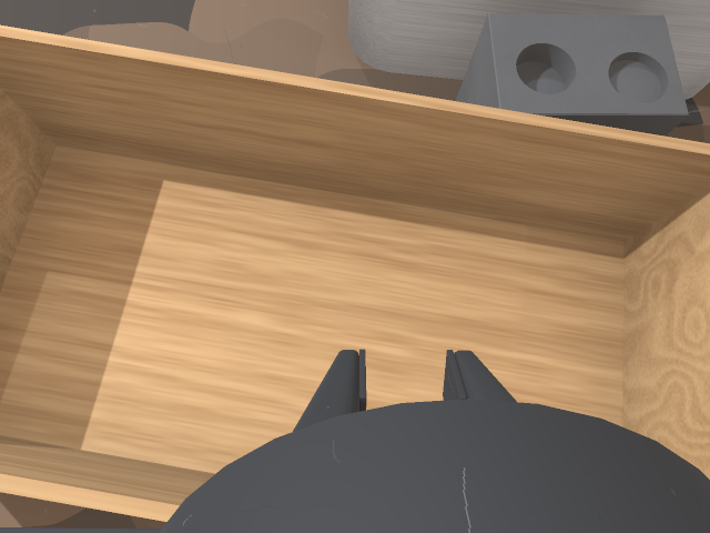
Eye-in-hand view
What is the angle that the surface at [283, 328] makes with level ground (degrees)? 0 deg
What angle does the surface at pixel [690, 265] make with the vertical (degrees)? 0 deg
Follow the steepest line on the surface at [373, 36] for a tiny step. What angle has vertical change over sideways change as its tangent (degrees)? 90 deg
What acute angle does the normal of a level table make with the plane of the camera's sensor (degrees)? 73 deg
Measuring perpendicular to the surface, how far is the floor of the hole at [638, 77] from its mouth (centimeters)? 0.5 cm
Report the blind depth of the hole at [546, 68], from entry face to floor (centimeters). 1.1 cm
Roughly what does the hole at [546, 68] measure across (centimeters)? 2.4 cm
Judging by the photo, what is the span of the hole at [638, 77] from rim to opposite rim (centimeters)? 2.4 cm
